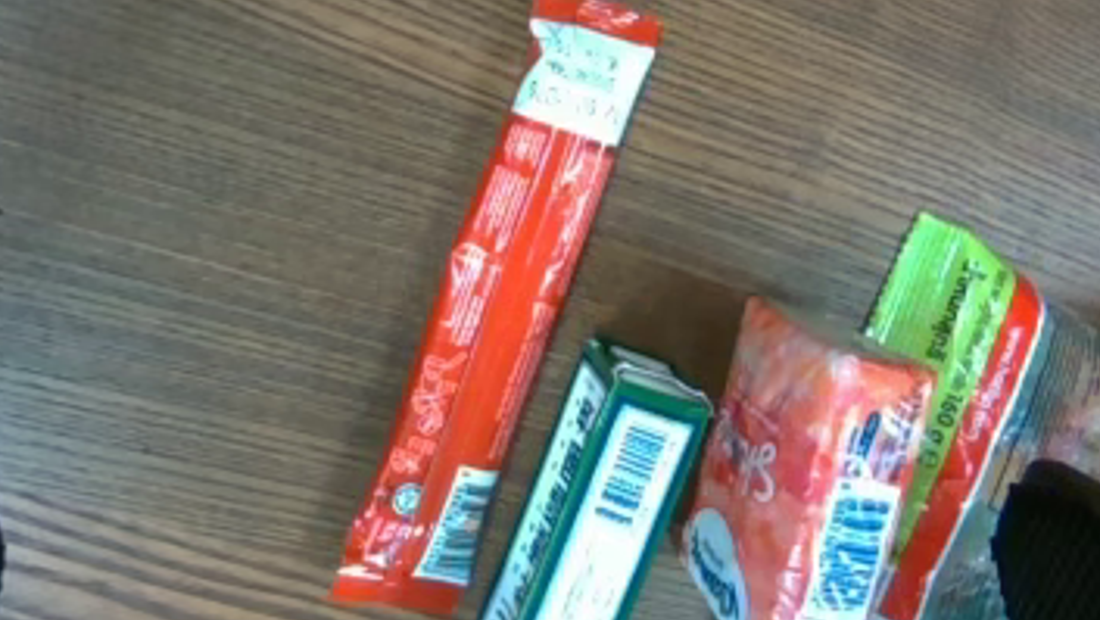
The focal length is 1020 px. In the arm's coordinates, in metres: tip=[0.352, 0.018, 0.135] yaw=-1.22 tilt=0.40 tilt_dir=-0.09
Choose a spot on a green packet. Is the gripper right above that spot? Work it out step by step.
Green packet: pixel (621, 450)
Going straight down, the gripper lands at: (390, 243)
Offset right in the image: about 0.048 m
Offset up in the image: about -0.042 m
Image right, in the arm's axes = (cos(yaw), sin(yaw)) = (cos(-1.22), sin(-1.22)) = (0.344, -0.939)
Image up, in the arm's axes = (-sin(yaw), cos(yaw)) = (0.939, 0.344)
Move = offset right * image right + offset up * image up = 0.048 * (0.344, -0.939) + (-0.042) * (0.939, 0.344) = (-0.023, -0.060) m
New position = tip + move = (0.352, 0.018) + (-0.023, -0.060) = (0.329, -0.042) m
Length of the move = sqrt((-0.023)^2 + (-0.060)^2) = 0.064 m
Lined up (within 0.02 m)? 0.064 >= 0.02, so no
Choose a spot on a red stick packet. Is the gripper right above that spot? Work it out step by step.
Red stick packet: pixel (512, 263)
Going straight down, the gripper lands at: (390, 243)
Offset right in the image: about 0.028 m
Offset up in the image: about -0.005 m
Image right, in the arm's axes = (cos(yaw), sin(yaw)) = (cos(-1.22), sin(-1.22)) = (0.344, -0.939)
Image up, in the arm's axes = (-sin(yaw), cos(yaw)) = (0.939, 0.344)
Move = offset right * image right + offset up * image up = 0.028 * (0.344, -0.939) + (-0.005) * (0.939, 0.344) = (0.005, -0.028) m
New position = tip + move = (0.352, 0.018) + (0.005, -0.028) = (0.357, -0.010) m
Length of the move = sqrt(0.005^2 + (-0.028)^2) = 0.028 m
Lined up (within 0.02 m)? 0.028 >= 0.02, so no
